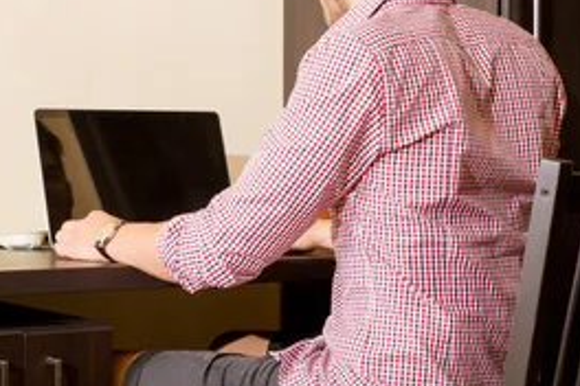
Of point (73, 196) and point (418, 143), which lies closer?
point (418, 143)

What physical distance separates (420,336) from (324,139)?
0.88 ft

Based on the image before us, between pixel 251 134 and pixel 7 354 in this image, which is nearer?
pixel 7 354

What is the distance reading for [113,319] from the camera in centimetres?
278

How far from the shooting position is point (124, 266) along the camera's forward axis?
2127 mm

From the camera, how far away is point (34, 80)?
8.64 feet

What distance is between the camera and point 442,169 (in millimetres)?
1898

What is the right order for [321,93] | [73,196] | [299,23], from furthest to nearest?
1. [299,23]
2. [73,196]
3. [321,93]

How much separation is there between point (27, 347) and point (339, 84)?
548 millimetres

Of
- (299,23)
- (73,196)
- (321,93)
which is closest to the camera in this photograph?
(321,93)

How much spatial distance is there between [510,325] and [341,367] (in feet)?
0.72

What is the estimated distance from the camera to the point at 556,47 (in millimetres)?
2586

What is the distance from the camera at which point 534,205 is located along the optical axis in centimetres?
177

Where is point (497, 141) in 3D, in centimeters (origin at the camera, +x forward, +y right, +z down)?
(198, 26, -7)

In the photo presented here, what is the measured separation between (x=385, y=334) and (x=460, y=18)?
17.6 inches

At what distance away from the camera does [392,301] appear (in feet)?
6.26

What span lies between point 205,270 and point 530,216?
0.42 m

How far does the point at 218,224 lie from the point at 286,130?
0.51 feet

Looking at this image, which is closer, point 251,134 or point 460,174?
point 460,174

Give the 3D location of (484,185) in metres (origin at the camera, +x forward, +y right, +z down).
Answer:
(1.94, 0.24, -0.01)

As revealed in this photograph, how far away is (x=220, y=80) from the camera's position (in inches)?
113

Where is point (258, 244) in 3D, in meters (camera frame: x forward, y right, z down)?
(1.95, -0.04, 0.07)

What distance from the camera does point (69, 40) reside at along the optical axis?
2.68 meters
